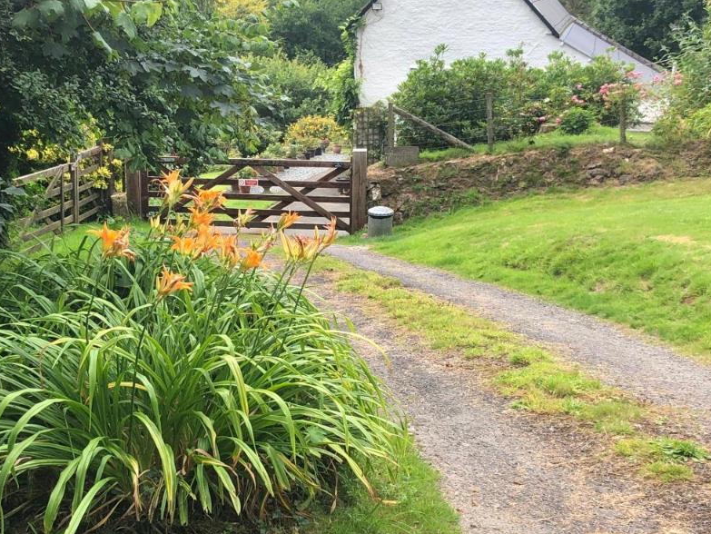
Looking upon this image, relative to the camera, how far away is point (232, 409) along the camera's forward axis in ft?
10.7

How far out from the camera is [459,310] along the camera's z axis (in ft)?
28.2

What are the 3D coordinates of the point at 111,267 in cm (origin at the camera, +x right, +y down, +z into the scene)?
(-125, 0, 410)

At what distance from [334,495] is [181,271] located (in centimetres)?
171

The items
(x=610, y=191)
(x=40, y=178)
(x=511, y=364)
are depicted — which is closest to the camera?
(x=511, y=364)

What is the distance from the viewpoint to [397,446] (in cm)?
442

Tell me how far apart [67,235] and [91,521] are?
863cm

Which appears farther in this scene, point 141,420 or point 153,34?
point 153,34

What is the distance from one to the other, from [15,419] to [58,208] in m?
9.98

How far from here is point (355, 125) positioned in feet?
60.7

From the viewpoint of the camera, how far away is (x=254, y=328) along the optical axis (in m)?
4.05

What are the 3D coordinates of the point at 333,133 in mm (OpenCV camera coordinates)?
(-761, -4495, 27816)

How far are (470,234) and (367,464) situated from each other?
9.12 meters

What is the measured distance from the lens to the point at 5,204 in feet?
14.6

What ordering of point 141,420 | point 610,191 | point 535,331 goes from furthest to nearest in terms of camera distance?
point 610,191 → point 535,331 → point 141,420

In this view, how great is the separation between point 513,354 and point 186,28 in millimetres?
3734

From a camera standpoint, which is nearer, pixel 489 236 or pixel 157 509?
pixel 157 509

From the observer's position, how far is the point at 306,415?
371 centimetres

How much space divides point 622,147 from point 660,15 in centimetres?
2568

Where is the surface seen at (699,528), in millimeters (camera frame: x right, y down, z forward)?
(1676, 1280, 4113)

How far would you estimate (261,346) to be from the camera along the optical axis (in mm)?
3964

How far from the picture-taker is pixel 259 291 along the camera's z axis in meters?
4.66
